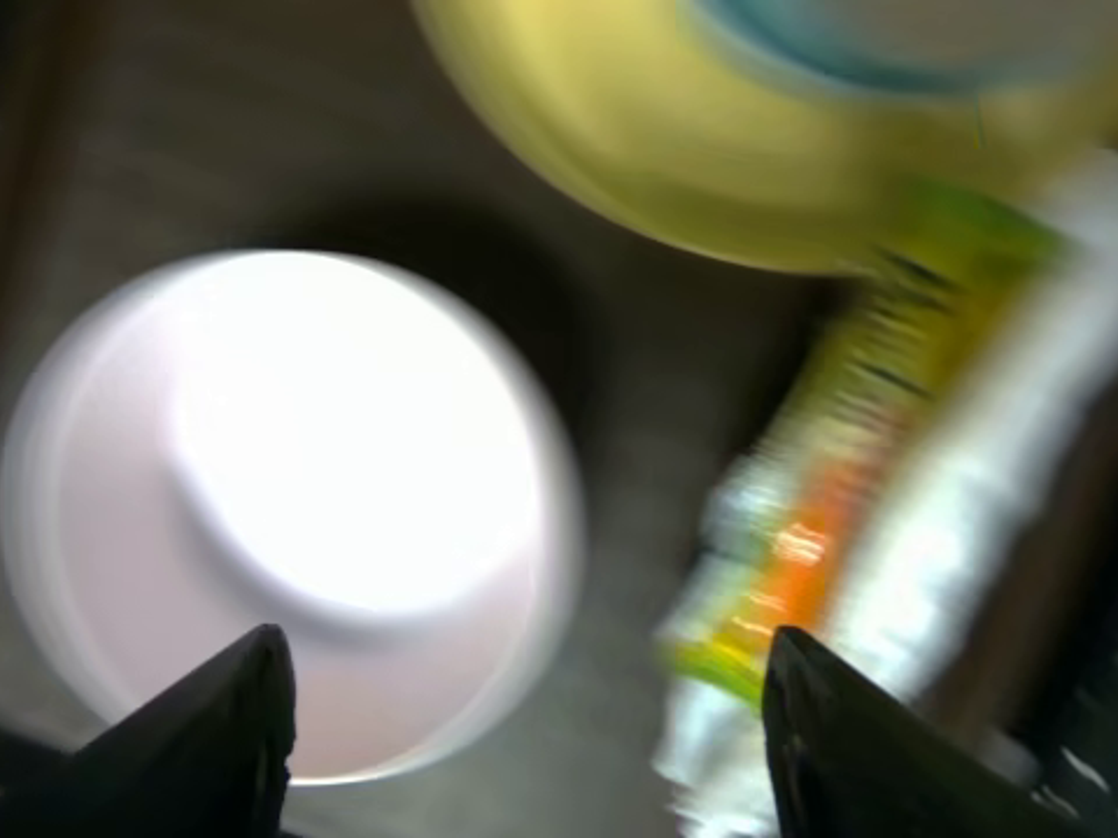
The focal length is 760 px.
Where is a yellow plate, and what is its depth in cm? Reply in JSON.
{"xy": [760, 161], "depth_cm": 18.9}
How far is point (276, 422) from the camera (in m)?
0.21
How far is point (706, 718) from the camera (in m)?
0.19
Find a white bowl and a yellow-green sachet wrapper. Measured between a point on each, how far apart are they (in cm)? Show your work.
White bowl: at (296, 513), depth ≈ 20.9 cm
Yellow-green sachet wrapper: at (853, 443), depth ≈ 17.9 cm
Offset in the image plane ≈ 14.2 cm
Depth offset = 20.9 - 17.9 = 3.0 cm
Straight-line distance = √(offset in the image plane² + depth offset²) = √(14.2² + 3.0²) = 14.5 cm
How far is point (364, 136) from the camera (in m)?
0.20
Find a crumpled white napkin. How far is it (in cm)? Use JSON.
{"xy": [1014, 466], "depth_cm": 18.6}
